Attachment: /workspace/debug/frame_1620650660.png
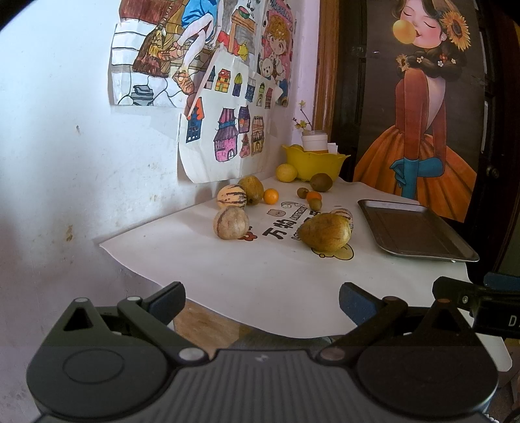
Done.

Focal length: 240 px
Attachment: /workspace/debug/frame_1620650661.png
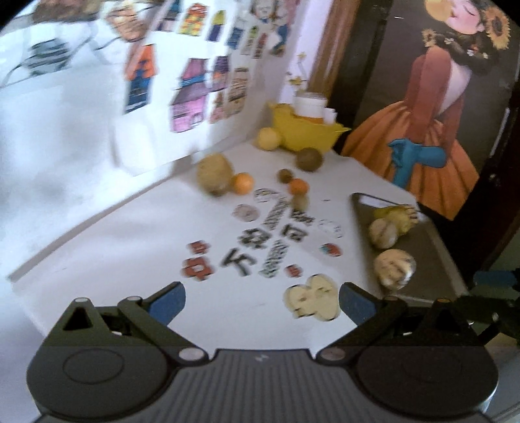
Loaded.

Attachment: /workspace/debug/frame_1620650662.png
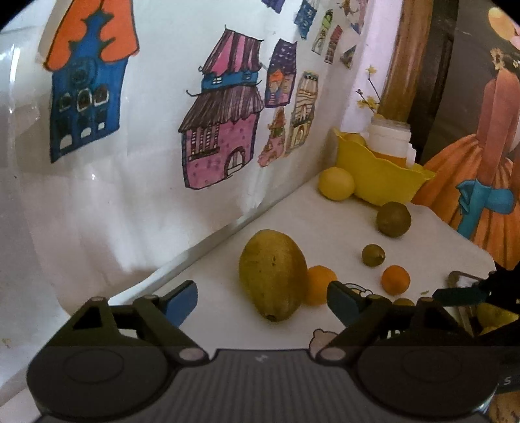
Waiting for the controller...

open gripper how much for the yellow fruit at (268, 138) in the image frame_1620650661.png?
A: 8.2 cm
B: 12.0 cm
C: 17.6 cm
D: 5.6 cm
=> D
